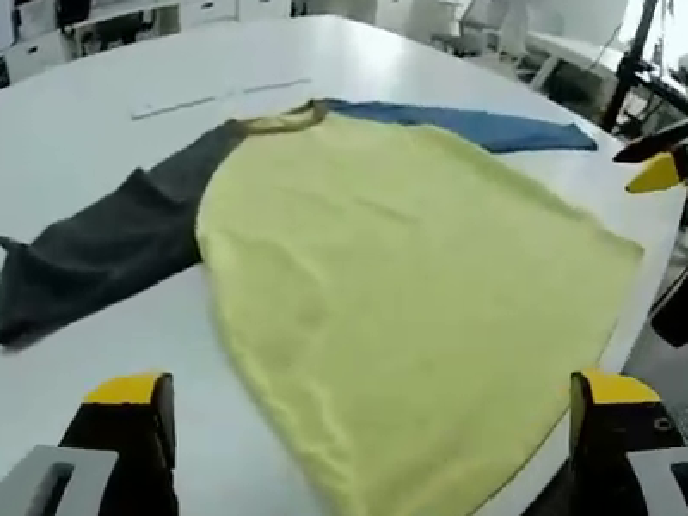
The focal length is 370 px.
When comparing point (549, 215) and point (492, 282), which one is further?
point (549, 215)

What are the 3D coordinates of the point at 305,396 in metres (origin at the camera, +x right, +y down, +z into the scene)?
(-0.022, 0.078, 0.195)

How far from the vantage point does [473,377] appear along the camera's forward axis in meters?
0.205

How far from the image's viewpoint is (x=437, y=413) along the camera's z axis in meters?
0.189

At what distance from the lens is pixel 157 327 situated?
21.7 centimetres

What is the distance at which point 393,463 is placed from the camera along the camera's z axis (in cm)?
16.8

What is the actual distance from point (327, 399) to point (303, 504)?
0.062 metres

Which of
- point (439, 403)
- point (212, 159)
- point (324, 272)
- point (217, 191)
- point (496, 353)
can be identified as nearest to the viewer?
point (439, 403)

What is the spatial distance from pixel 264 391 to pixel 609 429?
6.90 inches

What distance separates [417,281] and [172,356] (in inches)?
6.84

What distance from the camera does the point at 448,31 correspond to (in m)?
2.958

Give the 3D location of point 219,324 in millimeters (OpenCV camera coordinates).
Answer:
(-81, 44, 226)

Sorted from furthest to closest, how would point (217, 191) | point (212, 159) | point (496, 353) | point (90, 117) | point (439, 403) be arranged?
point (90, 117), point (212, 159), point (217, 191), point (496, 353), point (439, 403)

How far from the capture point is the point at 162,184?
31.4cm

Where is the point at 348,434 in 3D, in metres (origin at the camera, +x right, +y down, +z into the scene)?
(0.001, 0.095, 0.180)

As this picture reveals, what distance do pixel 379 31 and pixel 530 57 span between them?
179.3 centimetres

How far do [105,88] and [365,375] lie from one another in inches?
26.39

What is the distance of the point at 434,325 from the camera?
23.1 centimetres

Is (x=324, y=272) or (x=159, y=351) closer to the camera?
(x=159, y=351)

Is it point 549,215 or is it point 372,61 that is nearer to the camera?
point 549,215

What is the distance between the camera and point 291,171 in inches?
13.42

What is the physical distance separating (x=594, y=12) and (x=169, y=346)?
485.6 centimetres

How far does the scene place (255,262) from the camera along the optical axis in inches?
10.21
